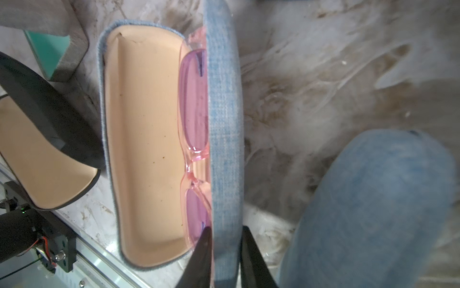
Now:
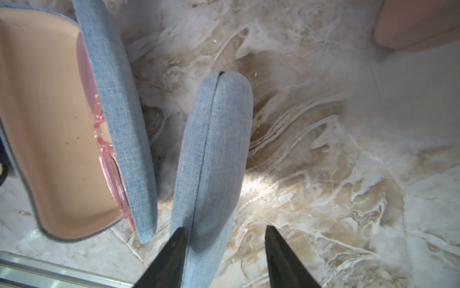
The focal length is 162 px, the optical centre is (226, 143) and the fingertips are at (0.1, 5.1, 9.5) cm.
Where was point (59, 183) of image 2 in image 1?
[141, 203]
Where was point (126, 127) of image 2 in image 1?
[231, 185]
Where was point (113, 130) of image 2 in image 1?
[217, 187]
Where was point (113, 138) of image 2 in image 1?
[214, 196]
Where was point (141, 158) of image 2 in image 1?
[238, 224]
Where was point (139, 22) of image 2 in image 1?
[241, 38]
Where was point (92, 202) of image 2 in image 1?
[164, 227]
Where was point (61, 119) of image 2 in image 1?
[153, 139]
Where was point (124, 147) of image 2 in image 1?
[223, 210]
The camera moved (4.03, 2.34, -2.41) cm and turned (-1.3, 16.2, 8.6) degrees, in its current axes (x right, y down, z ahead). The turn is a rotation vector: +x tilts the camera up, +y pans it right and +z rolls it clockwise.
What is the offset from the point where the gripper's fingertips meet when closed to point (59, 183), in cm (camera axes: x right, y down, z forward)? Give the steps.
In image 1: (141, 203)
Lens distortion: small
Without the rotation = (141, 203) rotated by (1.3, -16.2, -8.6) degrees = (85, 230)
Disparity in y = 230 - 183 = 47 px
Pixels from centre = 230 - 143 = 87 px
Depth = (focal length * move down - pixels from centre * move ahead) / disparity = (162 * 2.34 - 87 * (-2.41)) / 47 = (379.08 - (-209.67)) / 47 = 588.75 / 47 = 12.5 cm
Right of the camera: about -12.9 cm
Down from the camera: about 2.9 cm
Offset = (right, down, depth) - fingertips = (-12.9, 2.9, 12.5) - (0.1, 5.1, 9.5) = (-13.0, -2.2, 3.0) cm
Between the fingers? no
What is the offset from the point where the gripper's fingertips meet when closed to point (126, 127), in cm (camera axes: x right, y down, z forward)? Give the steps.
In image 1: (231, 185)
Lens distortion: small
Without the rotation = (231, 185) rotated by (1.3, -16.2, -8.6) degrees = (191, 184)
Disparity in x = 191 - 126 = 65 px
Pixels from centre = 191 - 226 = -35 px
Depth = (focal length * move right - pixels from centre * move ahead) / disparity = (162 * 4.03 - (-35) * (-2.41)) / 65 = (652.86 - 84.35) / 65 = 568.51 / 65 = 8.7 cm
Right of the camera = (x - centre x) * depth / focal length = (126 - 226) * 8.7 / 162 = -5.4 cm
Down from the camera = (y - centre y) * depth / focal length = (127 - 143) * 8.7 / 162 = -0.9 cm
Offset = (right, down, depth) - fingertips = (-5.4, -0.9, 8.7) - (0.1, 5.1, 9.5) = (-5.5, -6.0, -0.8) cm
Between the fingers? no
